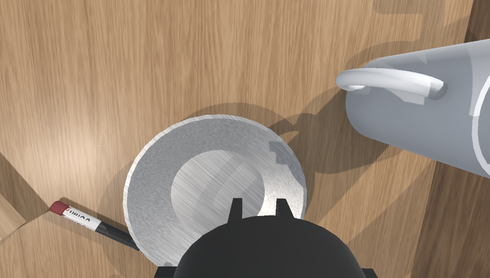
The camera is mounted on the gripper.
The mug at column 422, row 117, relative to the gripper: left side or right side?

Right

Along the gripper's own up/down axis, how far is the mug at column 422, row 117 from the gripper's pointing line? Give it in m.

Up: 0.054 m

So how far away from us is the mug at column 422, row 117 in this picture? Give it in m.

Roughly 0.134 m

